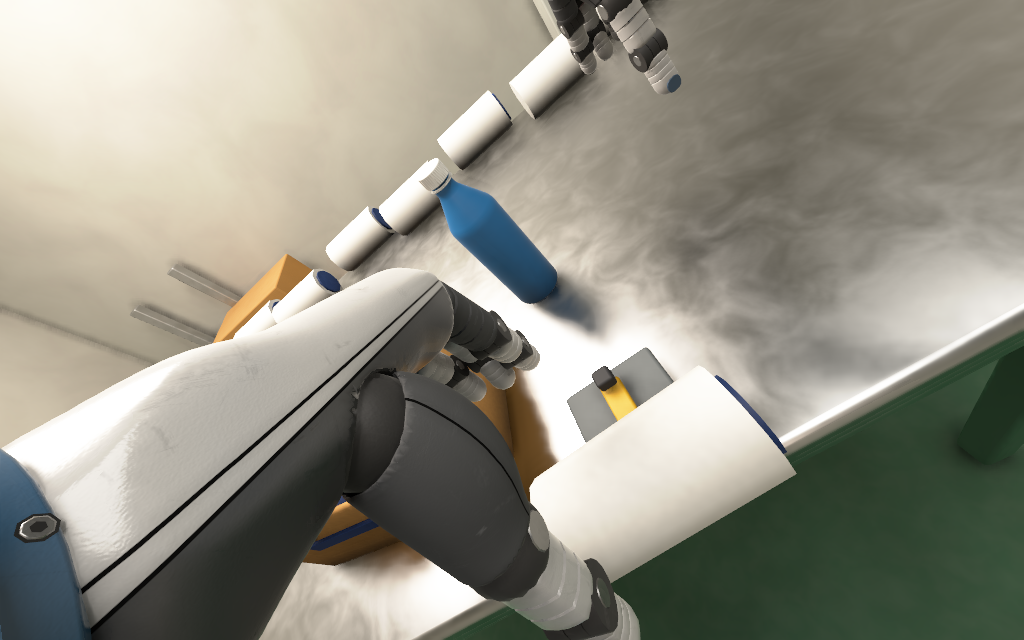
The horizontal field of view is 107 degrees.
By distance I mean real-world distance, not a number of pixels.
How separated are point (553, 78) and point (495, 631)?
1.50 m

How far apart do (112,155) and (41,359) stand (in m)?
1.06

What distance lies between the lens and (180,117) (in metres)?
1.51

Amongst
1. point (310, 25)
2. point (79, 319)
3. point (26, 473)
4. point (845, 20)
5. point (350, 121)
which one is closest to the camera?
point (26, 473)

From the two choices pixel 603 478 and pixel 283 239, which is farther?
pixel 283 239

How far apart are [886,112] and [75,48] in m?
2.22

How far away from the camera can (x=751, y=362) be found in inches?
12.99

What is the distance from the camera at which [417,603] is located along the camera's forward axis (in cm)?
40.1

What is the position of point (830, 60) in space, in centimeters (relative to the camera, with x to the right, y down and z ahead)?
(37.2, -30.3, 44.7)

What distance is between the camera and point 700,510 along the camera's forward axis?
24.2 cm

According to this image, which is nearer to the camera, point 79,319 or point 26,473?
point 26,473

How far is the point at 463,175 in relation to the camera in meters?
0.93

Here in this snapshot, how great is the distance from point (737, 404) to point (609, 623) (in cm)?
15.4

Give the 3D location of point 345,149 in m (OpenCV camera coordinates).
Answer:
(-0.751, -0.769, 1.729)

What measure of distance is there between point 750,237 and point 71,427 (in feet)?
1.53

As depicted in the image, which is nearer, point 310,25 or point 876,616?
point 876,616

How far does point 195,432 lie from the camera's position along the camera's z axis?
0.219ft

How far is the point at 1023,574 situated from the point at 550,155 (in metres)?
1.14

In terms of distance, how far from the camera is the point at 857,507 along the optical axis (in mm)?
851

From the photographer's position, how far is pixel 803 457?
299mm

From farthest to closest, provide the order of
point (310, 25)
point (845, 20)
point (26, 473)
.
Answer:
1. point (310, 25)
2. point (845, 20)
3. point (26, 473)

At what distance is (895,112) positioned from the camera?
0.37 metres

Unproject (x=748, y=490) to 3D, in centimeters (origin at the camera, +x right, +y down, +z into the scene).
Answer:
(14.7, 10.6, 23.9)
